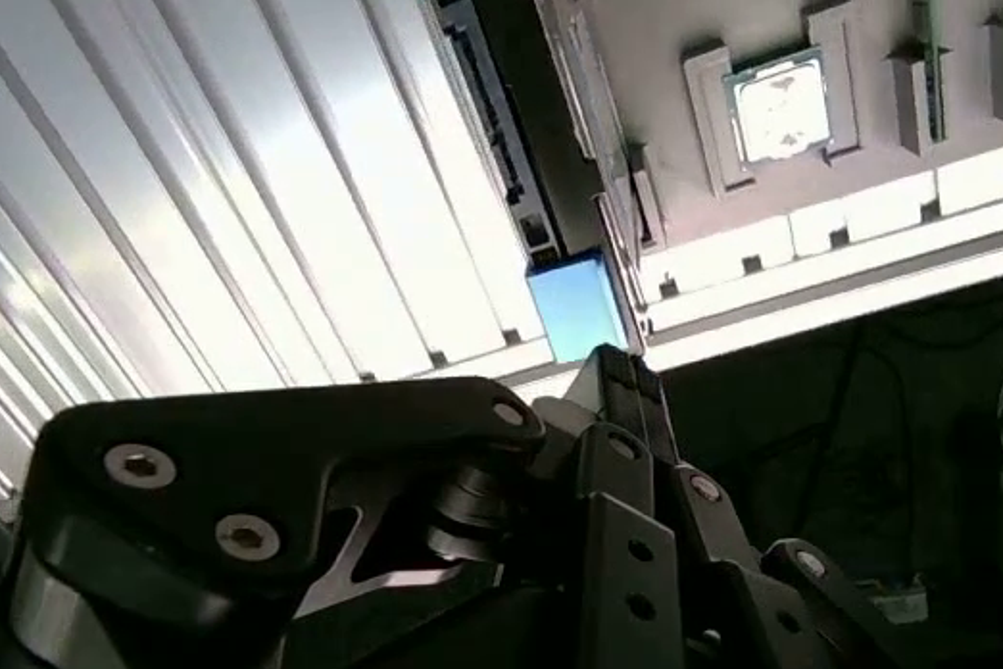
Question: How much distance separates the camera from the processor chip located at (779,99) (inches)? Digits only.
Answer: 11.5

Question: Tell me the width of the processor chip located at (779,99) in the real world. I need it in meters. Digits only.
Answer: 0.035

